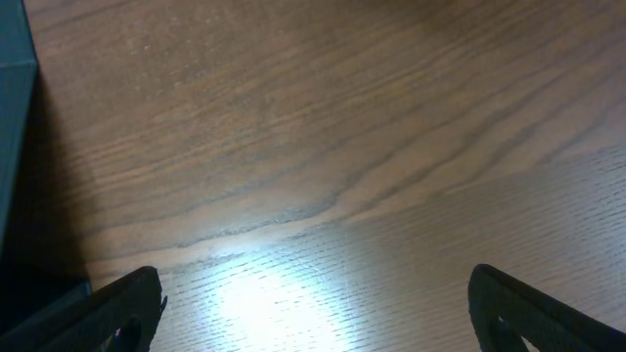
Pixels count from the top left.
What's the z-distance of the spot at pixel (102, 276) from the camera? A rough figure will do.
~0.25 meters
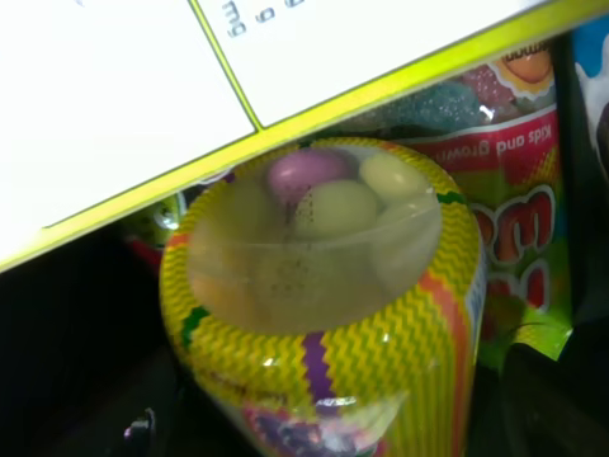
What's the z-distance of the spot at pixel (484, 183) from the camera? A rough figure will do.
~0.09 meters
